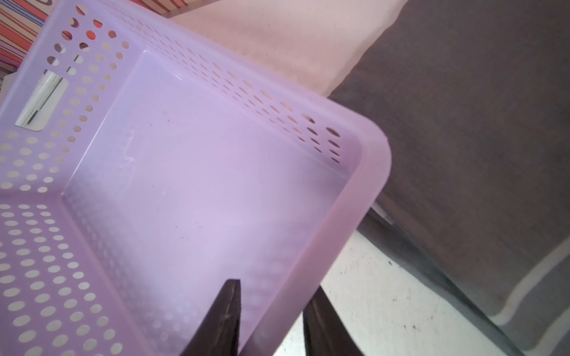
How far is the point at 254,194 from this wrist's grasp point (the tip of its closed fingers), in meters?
0.097

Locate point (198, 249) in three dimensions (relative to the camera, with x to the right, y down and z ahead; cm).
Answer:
(-7.6, 6.5, 19.4)

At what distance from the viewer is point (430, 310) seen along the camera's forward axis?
0.448 feet

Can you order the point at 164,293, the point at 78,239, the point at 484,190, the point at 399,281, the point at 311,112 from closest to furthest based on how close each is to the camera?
the point at 311,112, the point at 484,190, the point at 399,281, the point at 164,293, the point at 78,239

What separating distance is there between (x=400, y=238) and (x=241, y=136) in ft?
0.509

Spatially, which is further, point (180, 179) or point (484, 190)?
point (180, 179)

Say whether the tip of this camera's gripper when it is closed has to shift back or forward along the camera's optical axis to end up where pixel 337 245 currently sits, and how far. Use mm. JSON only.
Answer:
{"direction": "back", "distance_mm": 17}

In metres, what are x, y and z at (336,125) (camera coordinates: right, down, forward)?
(0.028, -0.023, 0.095)

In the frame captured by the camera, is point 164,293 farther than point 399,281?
Yes

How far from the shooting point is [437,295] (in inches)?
5.40

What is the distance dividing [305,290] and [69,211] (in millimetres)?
340

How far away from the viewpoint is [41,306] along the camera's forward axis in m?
0.167

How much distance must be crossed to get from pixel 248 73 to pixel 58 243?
0.929 feet

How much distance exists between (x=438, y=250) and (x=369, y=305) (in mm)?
61

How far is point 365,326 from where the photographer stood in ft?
0.480

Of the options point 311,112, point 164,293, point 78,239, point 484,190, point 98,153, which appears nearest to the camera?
point 311,112

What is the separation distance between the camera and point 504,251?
0.381ft

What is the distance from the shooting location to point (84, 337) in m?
0.163

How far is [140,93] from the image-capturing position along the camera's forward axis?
0.845ft

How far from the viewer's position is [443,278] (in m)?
0.132

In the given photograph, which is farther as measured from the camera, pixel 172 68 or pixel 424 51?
pixel 172 68

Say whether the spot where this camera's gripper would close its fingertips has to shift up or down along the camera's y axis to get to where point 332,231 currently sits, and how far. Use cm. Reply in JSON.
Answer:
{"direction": "up", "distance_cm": 3.1}

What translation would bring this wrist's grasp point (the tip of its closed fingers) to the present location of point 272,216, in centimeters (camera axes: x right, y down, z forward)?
(-0.4, -1.9, 7.9)

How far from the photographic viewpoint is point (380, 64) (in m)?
0.150

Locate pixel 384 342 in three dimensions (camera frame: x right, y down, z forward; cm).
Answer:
(7.7, 10.9, 14.2)

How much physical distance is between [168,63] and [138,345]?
28.1cm

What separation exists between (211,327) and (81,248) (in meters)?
0.266
